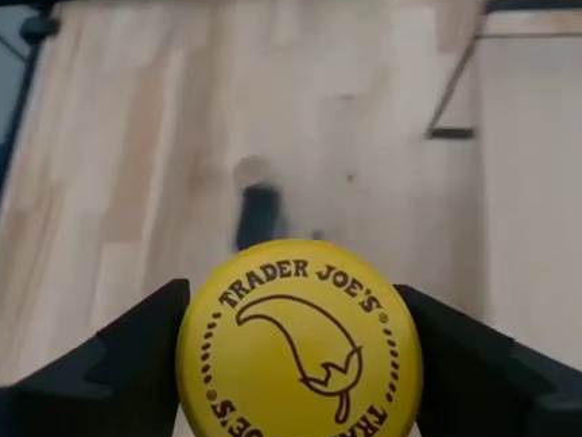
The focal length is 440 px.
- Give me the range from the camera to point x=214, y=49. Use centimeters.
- 52.6 cm
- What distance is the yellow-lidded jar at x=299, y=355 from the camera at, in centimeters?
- 8.1 cm
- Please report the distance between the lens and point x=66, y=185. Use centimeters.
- 48.3 cm
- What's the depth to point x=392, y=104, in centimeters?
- 47.8 cm
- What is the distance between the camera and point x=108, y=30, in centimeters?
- 55.4 cm
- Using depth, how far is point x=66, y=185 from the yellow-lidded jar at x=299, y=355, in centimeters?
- 48.4 cm
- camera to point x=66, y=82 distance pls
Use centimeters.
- 53.2 cm
